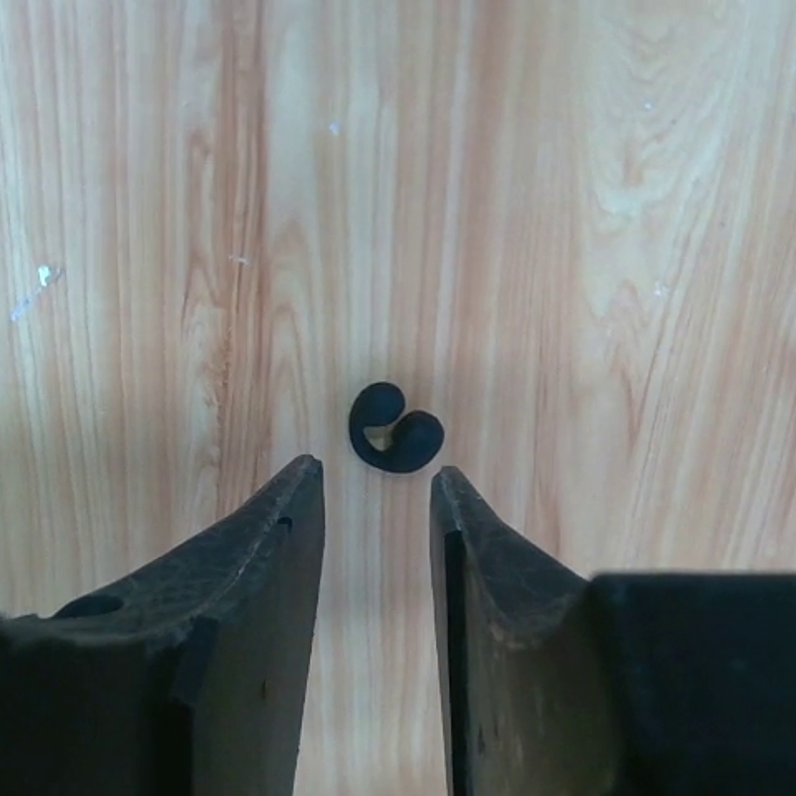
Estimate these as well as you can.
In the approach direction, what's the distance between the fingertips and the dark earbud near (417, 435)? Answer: 3.8 cm
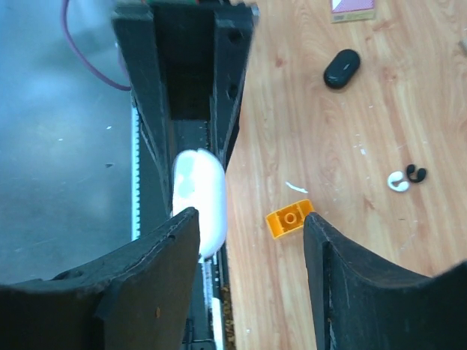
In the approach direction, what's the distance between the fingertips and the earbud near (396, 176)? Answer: 19.4 cm
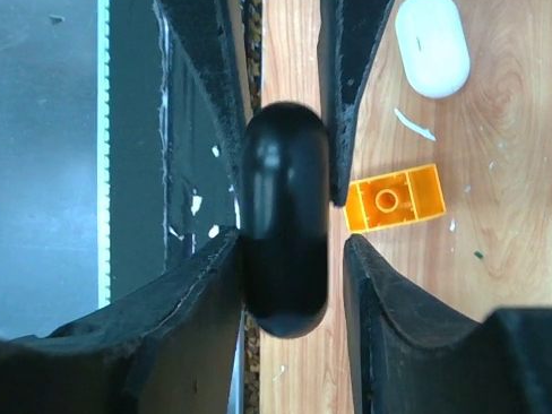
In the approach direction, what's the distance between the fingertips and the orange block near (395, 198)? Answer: 10.0 cm
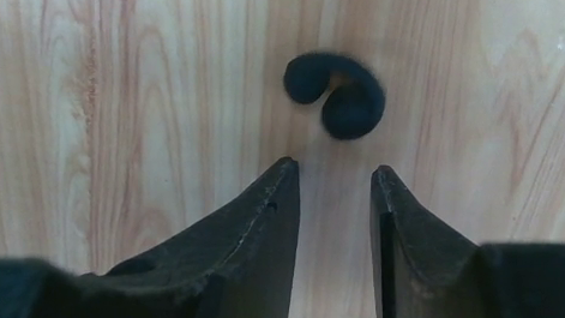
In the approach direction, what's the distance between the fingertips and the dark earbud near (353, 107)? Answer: 1.0 cm
